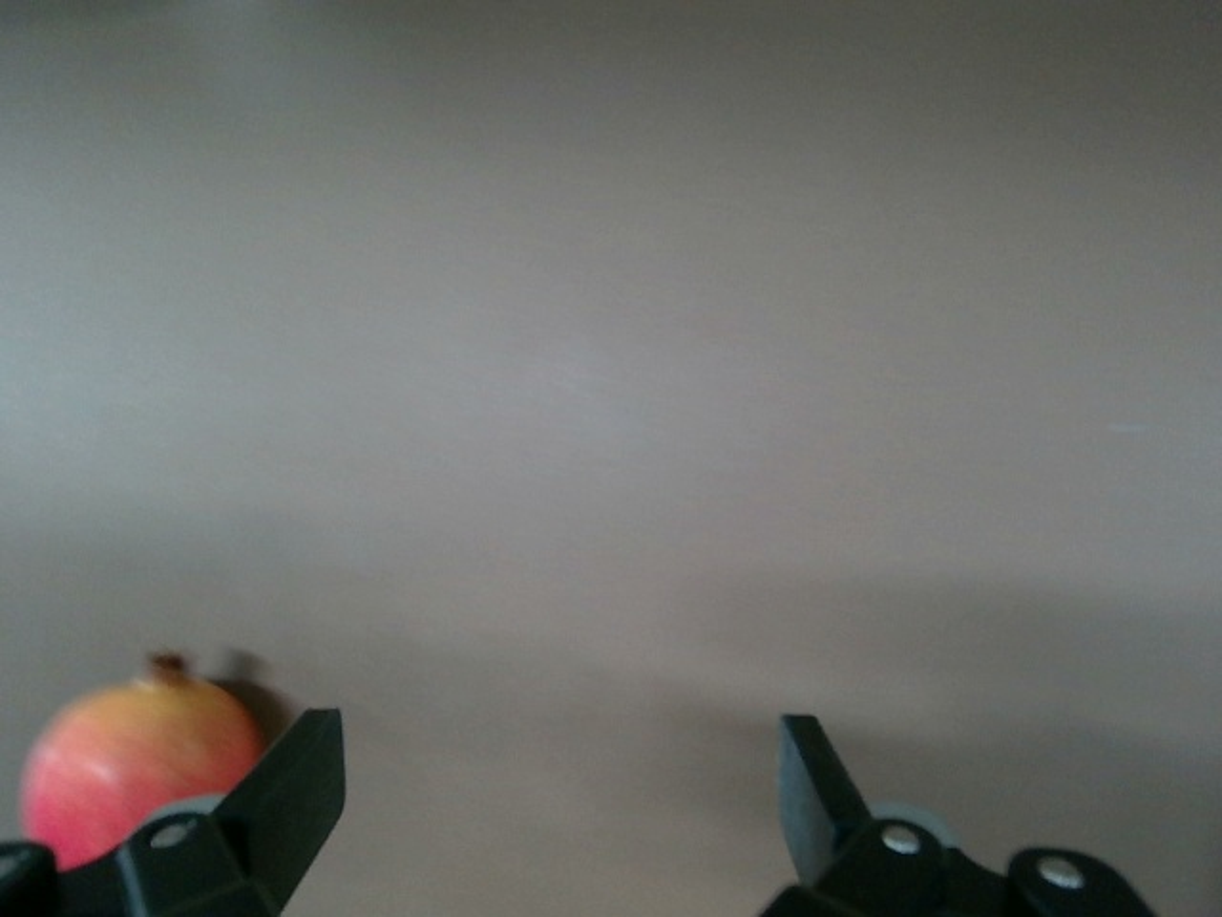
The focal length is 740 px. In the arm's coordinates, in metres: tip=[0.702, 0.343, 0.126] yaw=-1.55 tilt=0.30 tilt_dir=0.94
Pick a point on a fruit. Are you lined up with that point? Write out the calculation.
Fruit: pixel (146, 744)
Where the gripper would land: (665, 634)
Gap right in the image ≈ -0.185 m
Gap up in the image ≈ -0.036 m
Image right, in the arm's axes = (cos(yaw), sin(yaw)) = (cos(-1.55), sin(-1.55)) = (0.021, -1.000)
Image up, in the arm's axes = (-sin(yaw), cos(yaw)) = (1.000, 0.021)
Move = gap right · image right + gap up · image up = -0.185 · (0.021, -1.000) + (-0.036) · (1.000, 0.021) = (-0.040, 0.184) m
Goal = tip + move = (0.702, 0.343) + (-0.040, 0.184) = (0.662, 0.527) m
Distance to move = √((-0.040)² + 0.184²) = 0.188 m
Lined up (within 0.02 m)? 0.188 ≥ 0.02, so no
